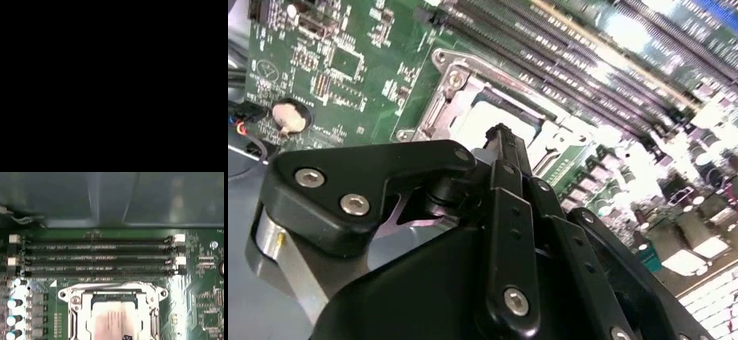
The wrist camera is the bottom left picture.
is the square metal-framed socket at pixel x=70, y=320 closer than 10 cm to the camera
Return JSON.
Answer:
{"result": false}
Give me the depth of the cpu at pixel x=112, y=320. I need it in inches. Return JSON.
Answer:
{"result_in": 7.4}
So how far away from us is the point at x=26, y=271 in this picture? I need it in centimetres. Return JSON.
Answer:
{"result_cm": 19.6}
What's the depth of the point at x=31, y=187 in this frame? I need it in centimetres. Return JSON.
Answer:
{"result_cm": 13.4}
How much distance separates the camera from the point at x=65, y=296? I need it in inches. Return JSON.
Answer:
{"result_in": 7.7}
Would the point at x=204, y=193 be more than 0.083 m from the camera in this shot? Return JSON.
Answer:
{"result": true}
